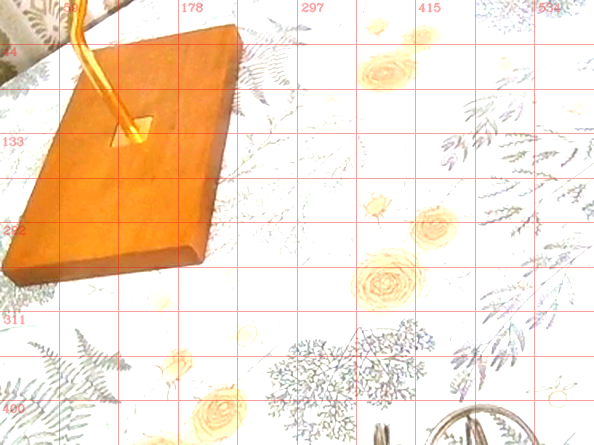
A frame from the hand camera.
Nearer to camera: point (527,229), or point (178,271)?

Point (527,229).

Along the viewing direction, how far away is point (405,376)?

Around 28.4 centimetres.

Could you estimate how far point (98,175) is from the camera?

Around 41.5 centimetres.

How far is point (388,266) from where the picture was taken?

Around 32.7 centimetres.

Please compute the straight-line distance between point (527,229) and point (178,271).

Around 19.6 centimetres.

